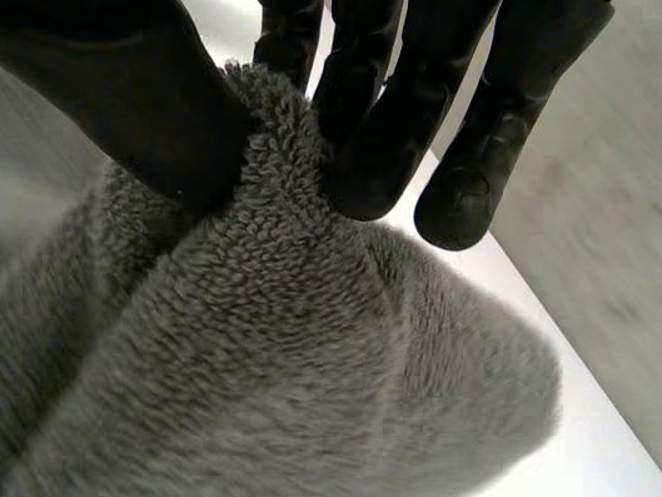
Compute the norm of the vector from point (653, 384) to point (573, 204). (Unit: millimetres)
Around 226 millimetres
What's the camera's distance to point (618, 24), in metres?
Around 0.601 metres
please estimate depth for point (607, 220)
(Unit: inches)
Around 24.0 inches
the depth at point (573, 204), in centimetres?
Around 63.1 centimetres
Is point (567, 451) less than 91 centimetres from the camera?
Yes
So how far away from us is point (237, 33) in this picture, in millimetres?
Around 502 millimetres
